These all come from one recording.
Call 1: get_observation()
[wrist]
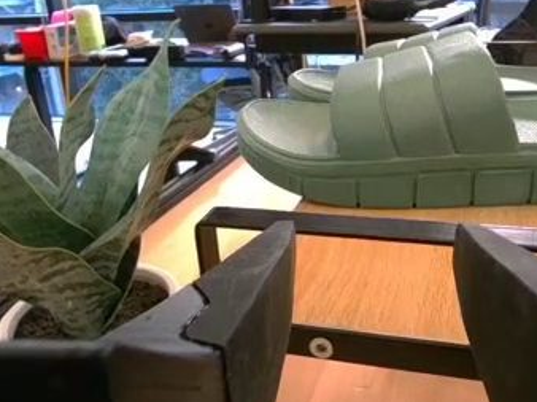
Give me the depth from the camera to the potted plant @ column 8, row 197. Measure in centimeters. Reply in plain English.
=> Somewhere near 21.9 cm.
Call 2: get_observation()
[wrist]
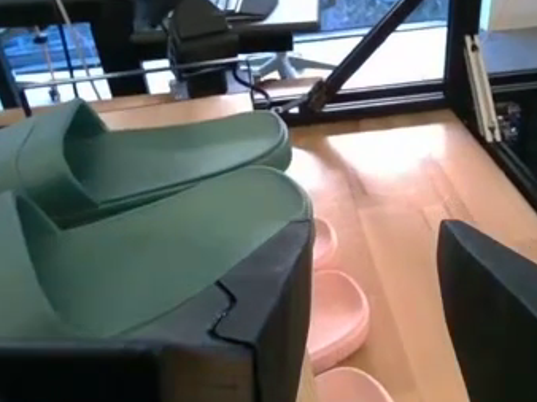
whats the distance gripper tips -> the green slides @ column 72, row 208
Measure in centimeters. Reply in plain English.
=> My estimate: 24.7 cm.
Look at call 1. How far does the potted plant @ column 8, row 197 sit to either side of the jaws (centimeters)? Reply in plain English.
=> Close to 14.9 cm left.
